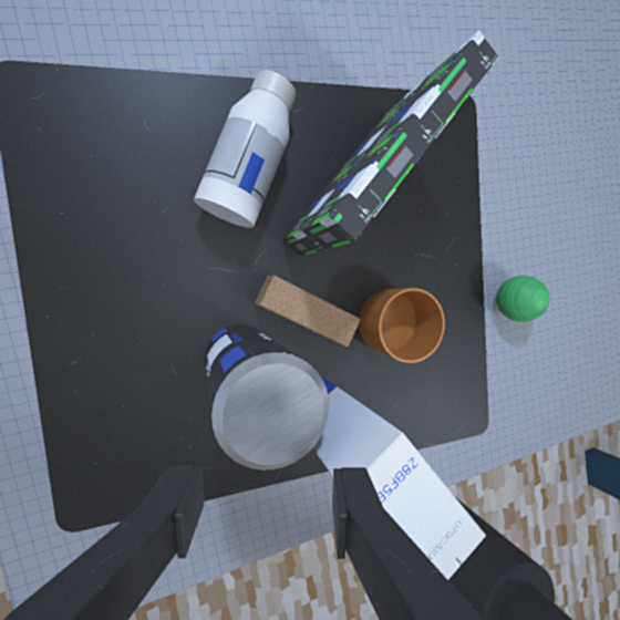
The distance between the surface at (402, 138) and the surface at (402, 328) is 17.0 cm.
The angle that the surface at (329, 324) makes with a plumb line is 90°.
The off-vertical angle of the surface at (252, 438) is 90°.
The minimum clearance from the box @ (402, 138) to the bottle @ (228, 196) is 2.6 cm.
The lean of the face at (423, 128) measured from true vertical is 90°.
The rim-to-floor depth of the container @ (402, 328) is 3.7 cm.
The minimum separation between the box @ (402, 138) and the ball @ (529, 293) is 15.8 cm.
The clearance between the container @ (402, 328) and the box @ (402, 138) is 6.7 cm.
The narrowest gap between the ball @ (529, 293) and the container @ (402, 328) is 7.6 cm.
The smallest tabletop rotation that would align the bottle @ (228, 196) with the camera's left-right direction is 68°.
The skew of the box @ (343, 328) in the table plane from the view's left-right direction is 26°.
